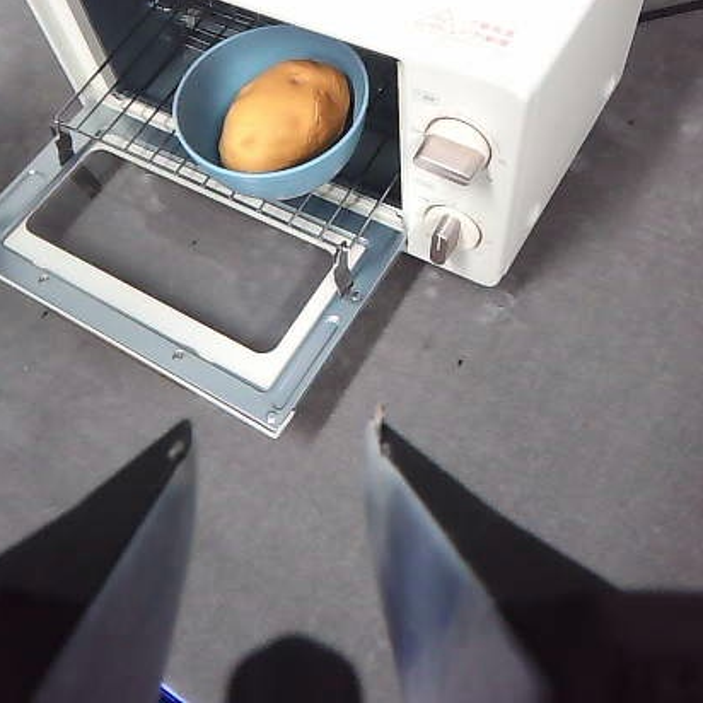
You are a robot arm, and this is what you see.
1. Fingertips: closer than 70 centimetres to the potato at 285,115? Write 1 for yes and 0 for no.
1
